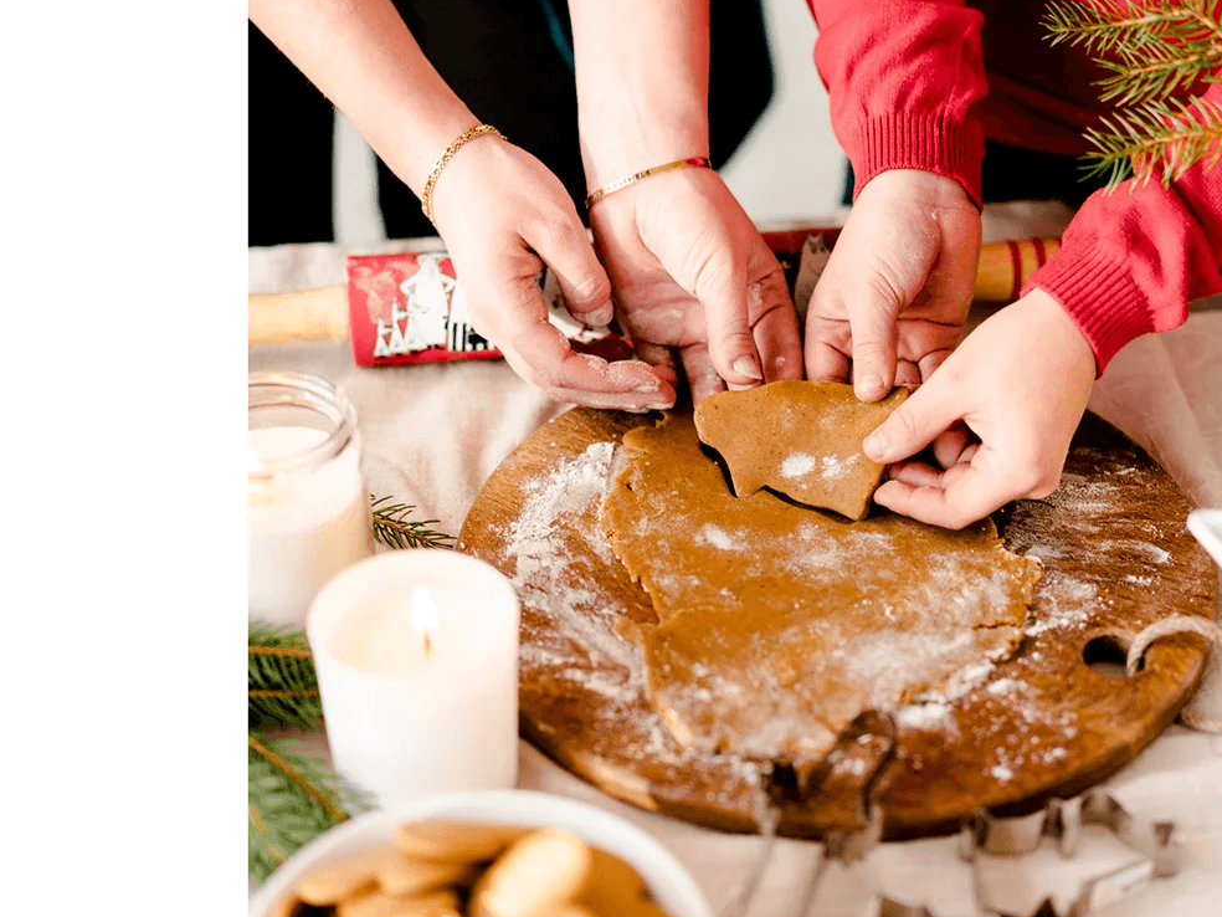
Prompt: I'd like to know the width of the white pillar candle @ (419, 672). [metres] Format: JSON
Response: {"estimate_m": 0.077}

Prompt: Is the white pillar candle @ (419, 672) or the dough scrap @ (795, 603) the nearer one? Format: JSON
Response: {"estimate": "white pillar candle"}

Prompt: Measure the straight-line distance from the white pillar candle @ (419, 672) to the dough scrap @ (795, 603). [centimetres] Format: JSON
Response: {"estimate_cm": 21.4}

